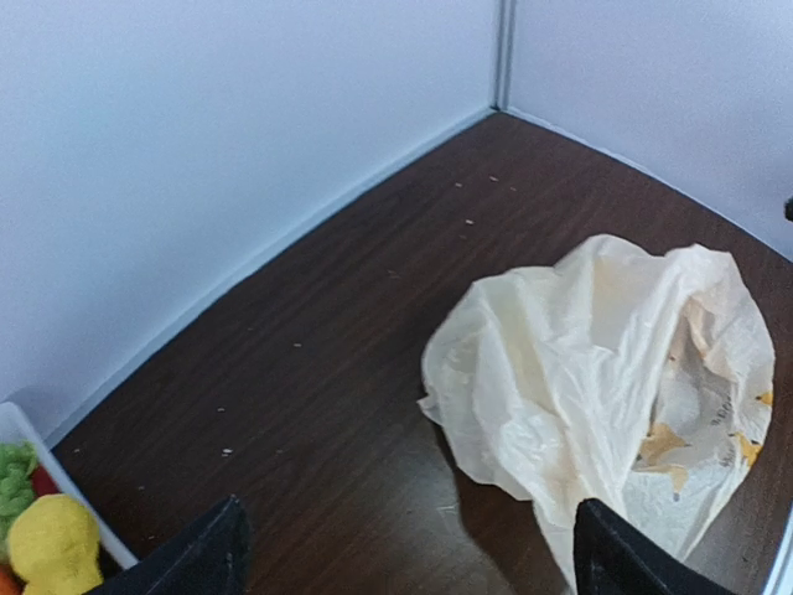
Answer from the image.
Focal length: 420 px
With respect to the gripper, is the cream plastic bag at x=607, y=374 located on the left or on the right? I'm going with right.
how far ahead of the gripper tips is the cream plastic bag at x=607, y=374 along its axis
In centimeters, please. About 14.5 cm along the axis.
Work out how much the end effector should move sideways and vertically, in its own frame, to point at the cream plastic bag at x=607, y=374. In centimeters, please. It's 12.6 cm to the right and 5.3 cm down in the gripper's frame.
